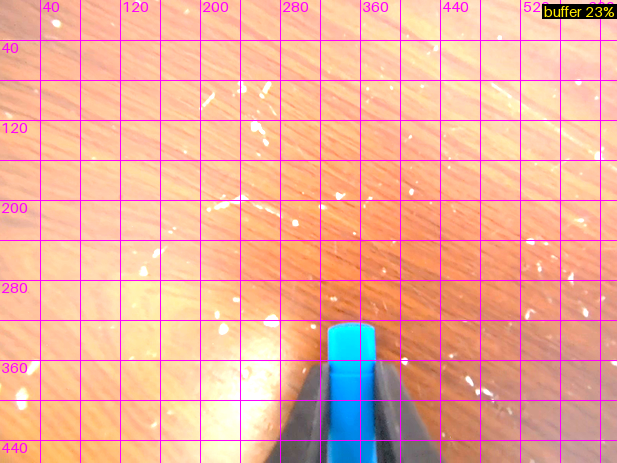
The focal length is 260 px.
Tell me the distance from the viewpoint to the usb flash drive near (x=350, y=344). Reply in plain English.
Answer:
The image puts the usb flash drive near (x=350, y=344) at a depth of 8.8 cm.
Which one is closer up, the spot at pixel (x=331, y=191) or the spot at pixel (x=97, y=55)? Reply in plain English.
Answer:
The spot at pixel (x=331, y=191) and the spot at pixel (x=97, y=55) differ in depth, and the closer of them is the spot at pixel (x=331, y=191).
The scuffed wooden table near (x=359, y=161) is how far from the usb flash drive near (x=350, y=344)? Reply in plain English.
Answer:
Straight-line distance, the usb flash drive near (x=350, y=344) to the scuffed wooden table near (x=359, y=161): 6.9 cm.
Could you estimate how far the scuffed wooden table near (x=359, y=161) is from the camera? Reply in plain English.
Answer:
The distance from the camera to the scuffed wooden table near (x=359, y=161) is 11.0 cm.
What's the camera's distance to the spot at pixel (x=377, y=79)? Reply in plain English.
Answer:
The image puts the spot at pixel (x=377, y=79) at a depth of 11.5 cm.
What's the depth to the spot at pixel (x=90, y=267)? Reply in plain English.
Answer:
Seen from the camera, the spot at pixel (x=90, y=267) lies at a depth of 11.6 cm.
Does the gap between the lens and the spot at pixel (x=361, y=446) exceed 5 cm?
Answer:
Yes.
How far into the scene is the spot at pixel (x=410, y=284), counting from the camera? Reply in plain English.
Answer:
The estimated depth of the spot at pixel (x=410, y=284) from the camera is 10.0 cm.
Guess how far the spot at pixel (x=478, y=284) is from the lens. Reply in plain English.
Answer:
Measured from the camera, the spot at pixel (x=478, y=284) is 9.6 cm away.
